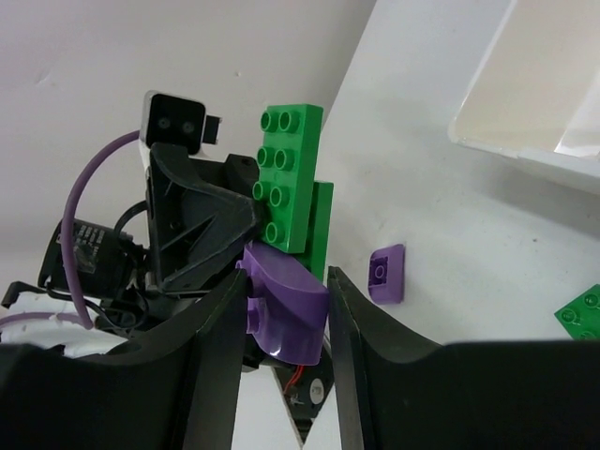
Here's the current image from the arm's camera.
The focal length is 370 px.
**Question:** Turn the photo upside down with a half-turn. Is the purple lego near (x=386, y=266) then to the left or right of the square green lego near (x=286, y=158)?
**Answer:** left

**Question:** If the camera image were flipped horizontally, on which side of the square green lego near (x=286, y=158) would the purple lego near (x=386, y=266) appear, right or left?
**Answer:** left

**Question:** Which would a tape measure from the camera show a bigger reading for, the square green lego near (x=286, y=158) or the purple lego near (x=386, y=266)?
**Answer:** the purple lego

